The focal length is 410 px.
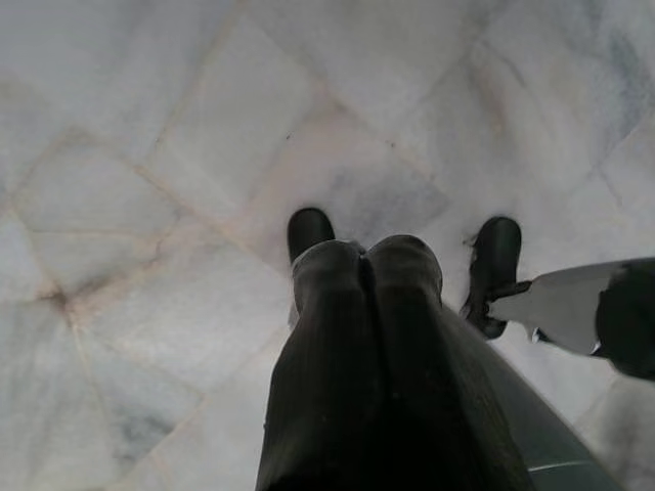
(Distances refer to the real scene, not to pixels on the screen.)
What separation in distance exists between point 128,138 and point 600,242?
73.7cm

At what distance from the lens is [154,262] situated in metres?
0.60

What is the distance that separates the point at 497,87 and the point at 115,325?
671 millimetres

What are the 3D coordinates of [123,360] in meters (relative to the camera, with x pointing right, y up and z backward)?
(-0.311, -0.173, -0.635)

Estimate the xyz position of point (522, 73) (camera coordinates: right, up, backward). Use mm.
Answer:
(291, 258, -604)

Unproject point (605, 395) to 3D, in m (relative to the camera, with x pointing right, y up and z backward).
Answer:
(0.491, -0.258, -0.718)

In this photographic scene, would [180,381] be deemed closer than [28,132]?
No

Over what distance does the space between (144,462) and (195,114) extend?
54.2 centimetres

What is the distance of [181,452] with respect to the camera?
653mm

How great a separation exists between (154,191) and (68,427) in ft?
1.27

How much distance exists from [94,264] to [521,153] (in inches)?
25.80

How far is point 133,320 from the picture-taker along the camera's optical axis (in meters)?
0.62

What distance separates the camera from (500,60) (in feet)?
1.96

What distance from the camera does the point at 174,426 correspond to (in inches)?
25.35

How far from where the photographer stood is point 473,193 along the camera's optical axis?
0.63m

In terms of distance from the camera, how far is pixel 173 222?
59.4 centimetres

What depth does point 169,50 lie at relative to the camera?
548 millimetres

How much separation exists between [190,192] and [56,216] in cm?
19.1

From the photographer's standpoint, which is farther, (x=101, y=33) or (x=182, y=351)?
(x=182, y=351)

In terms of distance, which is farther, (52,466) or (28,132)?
(52,466)

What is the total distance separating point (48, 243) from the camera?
0.59m
